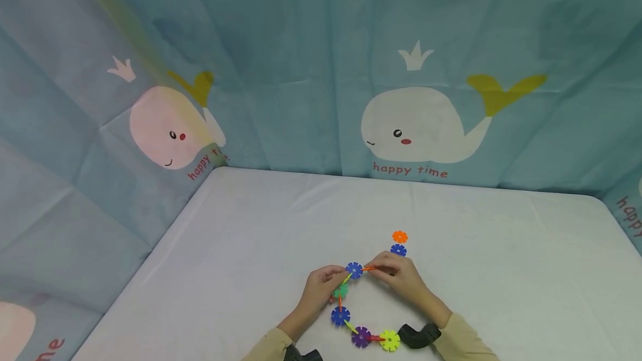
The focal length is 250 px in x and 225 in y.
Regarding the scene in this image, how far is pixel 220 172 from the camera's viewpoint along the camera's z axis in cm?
75.5

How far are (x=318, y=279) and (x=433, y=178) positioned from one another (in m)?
0.407

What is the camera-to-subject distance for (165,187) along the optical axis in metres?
0.612

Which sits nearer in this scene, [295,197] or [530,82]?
[530,82]

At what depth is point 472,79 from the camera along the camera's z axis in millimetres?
426

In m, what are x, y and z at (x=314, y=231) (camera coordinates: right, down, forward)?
(-0.015, 0.133, 0.581)

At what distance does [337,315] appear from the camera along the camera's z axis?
0.427 meters

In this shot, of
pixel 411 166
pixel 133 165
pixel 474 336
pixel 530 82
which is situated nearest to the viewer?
pixel 474 336

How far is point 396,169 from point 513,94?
288 mm

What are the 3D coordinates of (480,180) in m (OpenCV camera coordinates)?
(0.401, 0.001, 0.621)

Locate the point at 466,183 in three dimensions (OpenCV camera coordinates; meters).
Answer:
(0.373, 0.008, 0.633)

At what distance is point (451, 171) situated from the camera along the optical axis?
604 millimetres

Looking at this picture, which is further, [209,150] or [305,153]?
[209,150]

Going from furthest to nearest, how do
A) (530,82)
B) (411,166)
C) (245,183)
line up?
(245,183), (411,166), (530,82)

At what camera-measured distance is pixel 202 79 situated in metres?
0.528

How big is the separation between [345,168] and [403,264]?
1.067 feet

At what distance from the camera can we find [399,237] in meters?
0.547

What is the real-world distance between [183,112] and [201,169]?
173 mm

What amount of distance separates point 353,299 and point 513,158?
48.7 centimetres

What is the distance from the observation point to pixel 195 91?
558 millimetres

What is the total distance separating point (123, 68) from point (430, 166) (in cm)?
68.4

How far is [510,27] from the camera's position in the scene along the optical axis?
1.200 ft

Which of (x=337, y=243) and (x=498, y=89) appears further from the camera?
(x=337, y=243)
